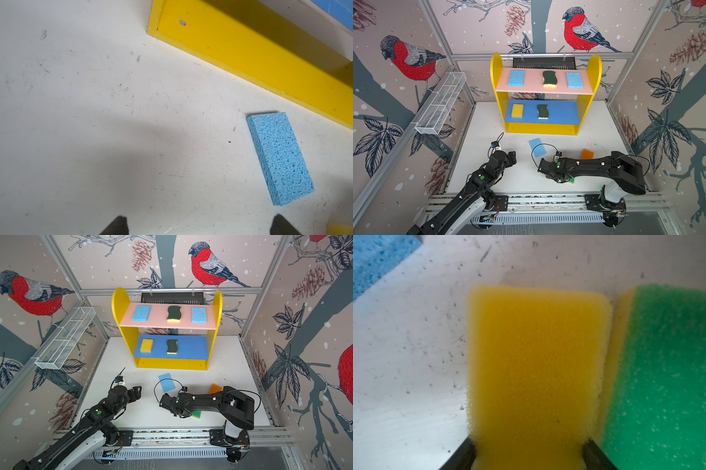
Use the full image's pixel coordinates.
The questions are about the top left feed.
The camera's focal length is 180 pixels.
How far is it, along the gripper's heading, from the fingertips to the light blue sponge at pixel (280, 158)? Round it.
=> Depth-wise, along the approach, the light blue sponge at pixel (280, 158) lies in front of the fingers by 14 cm.
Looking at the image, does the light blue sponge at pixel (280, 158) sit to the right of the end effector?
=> Yes.
